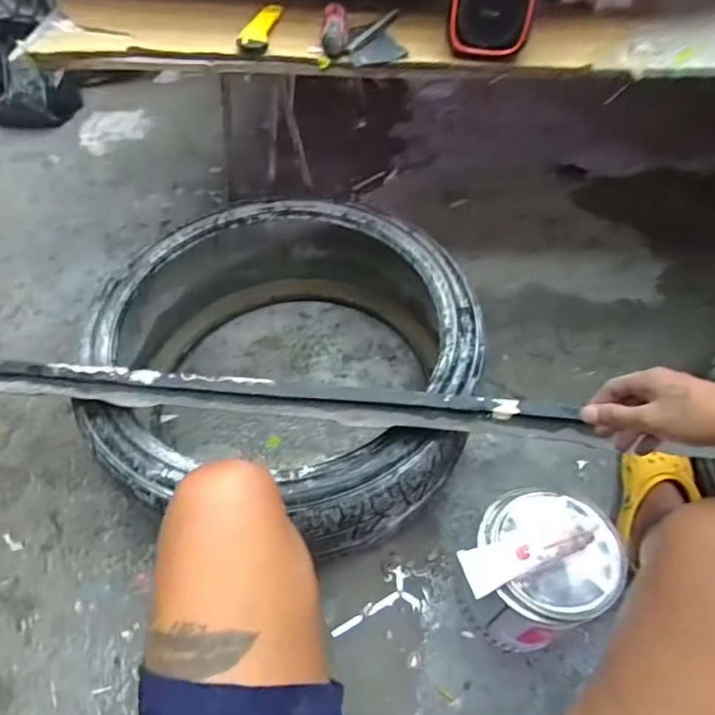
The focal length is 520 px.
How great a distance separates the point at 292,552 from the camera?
0.47m

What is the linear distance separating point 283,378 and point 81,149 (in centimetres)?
100.9

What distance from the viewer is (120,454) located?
0.65m

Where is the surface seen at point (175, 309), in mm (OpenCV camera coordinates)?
(-359, -94, 1016)

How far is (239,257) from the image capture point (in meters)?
1.05

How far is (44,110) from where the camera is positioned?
1491 millimetres

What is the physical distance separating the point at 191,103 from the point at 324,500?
57.05 inches

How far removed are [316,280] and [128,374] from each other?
500mm

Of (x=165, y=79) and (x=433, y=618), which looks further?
(x=165, y=79)

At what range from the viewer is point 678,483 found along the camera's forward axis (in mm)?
839

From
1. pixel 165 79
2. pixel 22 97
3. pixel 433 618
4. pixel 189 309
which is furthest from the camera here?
pixel 165 79

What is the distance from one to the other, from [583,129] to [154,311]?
106.3 centimetres

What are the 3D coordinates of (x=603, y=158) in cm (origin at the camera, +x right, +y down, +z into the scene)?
(57.2, -46.1, 120.4)

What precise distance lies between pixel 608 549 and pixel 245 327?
78.3 centimetres

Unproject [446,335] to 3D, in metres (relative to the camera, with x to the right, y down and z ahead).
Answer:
(0.134, -0.032, 0.773)

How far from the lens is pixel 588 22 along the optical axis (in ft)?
2.40

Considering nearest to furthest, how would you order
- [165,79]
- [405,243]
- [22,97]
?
[405,243] < [22,97] < [165,79]

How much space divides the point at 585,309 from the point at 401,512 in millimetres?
659

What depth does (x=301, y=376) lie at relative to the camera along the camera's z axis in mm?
1014

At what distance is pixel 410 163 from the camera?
56.91 inches

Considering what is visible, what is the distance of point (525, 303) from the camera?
106.1cm

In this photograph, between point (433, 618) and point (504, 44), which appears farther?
point (433, 618)

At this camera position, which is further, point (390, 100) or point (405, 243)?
point (390, 100)
